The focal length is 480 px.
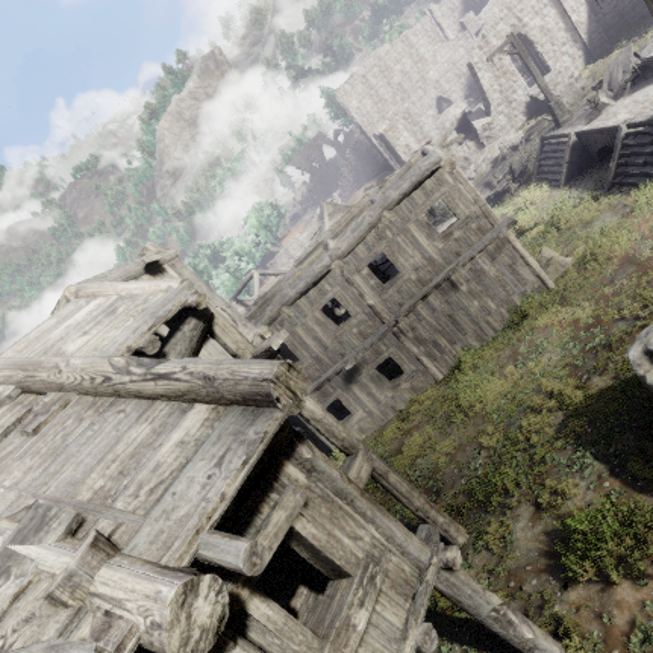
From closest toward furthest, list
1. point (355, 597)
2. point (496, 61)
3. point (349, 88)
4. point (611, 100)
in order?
point (355, 597), point (611, 100), point (496, 61), point (349, 88)

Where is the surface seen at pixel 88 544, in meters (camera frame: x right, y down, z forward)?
(-1.78, 1.66, 3.60)

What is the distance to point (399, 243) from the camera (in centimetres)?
1543

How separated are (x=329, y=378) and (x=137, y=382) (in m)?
11.3

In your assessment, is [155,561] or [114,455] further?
[114,455]

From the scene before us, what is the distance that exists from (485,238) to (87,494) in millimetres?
13443

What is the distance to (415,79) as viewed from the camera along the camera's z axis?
56.3 metres

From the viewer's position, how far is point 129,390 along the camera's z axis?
5693 millimetres

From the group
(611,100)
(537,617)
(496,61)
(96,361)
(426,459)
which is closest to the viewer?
(96,361)

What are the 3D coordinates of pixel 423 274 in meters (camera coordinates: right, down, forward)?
(3.15, -1.55, 15.63)

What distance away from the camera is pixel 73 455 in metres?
5.18

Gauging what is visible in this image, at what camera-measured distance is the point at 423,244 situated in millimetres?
15367

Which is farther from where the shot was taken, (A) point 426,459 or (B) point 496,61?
(B) point 496,61

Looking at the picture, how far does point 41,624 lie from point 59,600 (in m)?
0.20

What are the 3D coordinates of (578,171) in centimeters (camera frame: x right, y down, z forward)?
(1138, -680, 2210)

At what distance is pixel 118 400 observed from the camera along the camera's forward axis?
5809mm

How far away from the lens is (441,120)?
56.4 metres

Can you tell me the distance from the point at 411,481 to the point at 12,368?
31.8ft

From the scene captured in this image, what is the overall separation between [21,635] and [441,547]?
173 inches

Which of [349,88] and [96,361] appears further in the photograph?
[349,88]

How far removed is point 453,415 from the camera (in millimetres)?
13996

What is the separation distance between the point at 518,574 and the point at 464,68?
5859cm

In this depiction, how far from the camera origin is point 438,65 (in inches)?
2195
